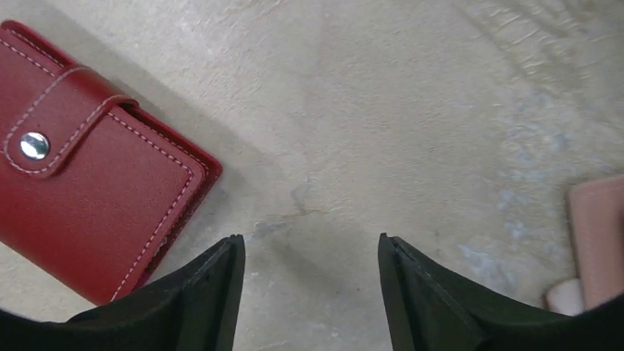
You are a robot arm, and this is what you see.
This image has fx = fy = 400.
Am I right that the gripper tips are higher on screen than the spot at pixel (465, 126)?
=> No.
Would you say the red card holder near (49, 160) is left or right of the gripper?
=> With respect to the fingers, the red card holder near (49, 160) is located on the left.
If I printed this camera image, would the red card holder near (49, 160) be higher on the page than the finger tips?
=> Yes.
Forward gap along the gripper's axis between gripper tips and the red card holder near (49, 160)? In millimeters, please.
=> Along the tool axis, the red card holder near (49, 160) sits beyond the tool tip by 17 mm.
